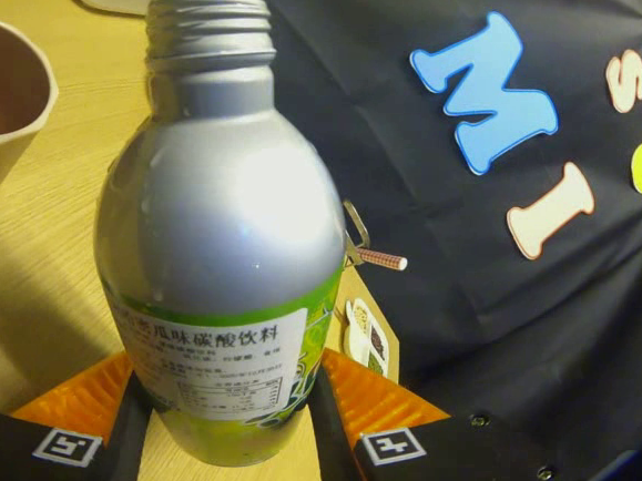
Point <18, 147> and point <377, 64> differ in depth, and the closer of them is point <18, 147>.
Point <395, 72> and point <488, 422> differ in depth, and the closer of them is point <488, 422>.
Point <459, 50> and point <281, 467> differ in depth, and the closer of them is point <281, 467>.
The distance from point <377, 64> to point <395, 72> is 3.9 centimetres.
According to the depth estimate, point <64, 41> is 26.6 centimetres from the camera.
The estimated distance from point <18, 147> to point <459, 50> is 77.1 centimetres.
